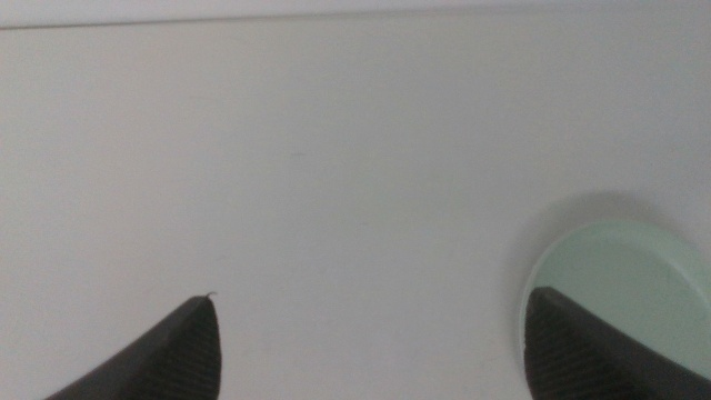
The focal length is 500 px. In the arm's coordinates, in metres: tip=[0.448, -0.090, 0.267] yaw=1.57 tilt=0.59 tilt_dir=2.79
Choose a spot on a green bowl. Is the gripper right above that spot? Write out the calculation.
Green bowl: pixel (617, 295)
Where the gripper would land: (285, 308)
Gap right in the image: about 0.269 m
Gap up in the image: about 0.003 m
Image right, in the arm's axes = (cos(yaw), sin(yaw)) = (cos(1.57), sin(1.57)) = (0.001, 1.000)
Image up, in the arm's axes = (-sin(yaw), cos(yaw)) = (-1.000, 0.001)
Move = gap right * image right + gap up * image up = 0.269 * (0.001, 1.000) + 0.003 * (-1.000, 0.001) = (-0.003, 0.269) m
New position = tip + move = (0.448, -0.090) + (-0.003, 0.269) = (0.445, 0.179) m
Distance to move = sqrt((-0.003)^2 + 0.269^2) = 0.269 m
Lined up (within 0.02 m)? 0.269 >= 0.02, so no
